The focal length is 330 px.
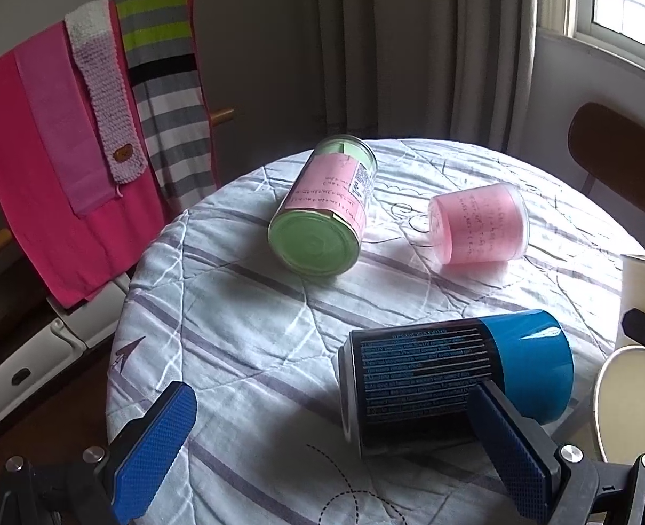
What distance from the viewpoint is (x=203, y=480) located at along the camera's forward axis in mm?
139

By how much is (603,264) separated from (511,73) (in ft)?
1.989

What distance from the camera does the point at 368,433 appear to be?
0.388 feet

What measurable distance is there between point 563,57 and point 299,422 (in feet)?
3.015

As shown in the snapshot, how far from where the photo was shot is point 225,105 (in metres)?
0.995

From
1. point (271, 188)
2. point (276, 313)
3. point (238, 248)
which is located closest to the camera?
point (276, 313)

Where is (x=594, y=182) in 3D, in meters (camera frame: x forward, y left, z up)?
(0.588, -0.664, 0.216)

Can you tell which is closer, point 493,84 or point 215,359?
point 215,359

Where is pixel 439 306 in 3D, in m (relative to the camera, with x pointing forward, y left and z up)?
(0.219, -0.082, -0.030)

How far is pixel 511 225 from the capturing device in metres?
0.212

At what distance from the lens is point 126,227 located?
843 mm

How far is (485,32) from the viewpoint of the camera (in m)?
0.575

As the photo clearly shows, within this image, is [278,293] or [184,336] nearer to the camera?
[184,336]

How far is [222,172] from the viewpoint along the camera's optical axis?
1119 mm

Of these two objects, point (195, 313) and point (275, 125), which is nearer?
point (195, 313)

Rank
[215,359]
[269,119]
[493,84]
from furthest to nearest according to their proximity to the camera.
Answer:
[269,119] → [493,84] → [215,359]

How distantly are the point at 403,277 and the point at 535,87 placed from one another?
76.7 centimetres

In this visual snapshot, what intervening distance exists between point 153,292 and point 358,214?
178 millimetres

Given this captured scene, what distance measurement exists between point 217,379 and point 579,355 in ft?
0.806

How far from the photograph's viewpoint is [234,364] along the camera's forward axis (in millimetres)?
196

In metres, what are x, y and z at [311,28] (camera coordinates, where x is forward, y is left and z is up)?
(0.993, 0.046, 0.871)

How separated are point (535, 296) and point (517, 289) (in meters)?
0.016

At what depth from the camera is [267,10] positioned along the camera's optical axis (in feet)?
2.973
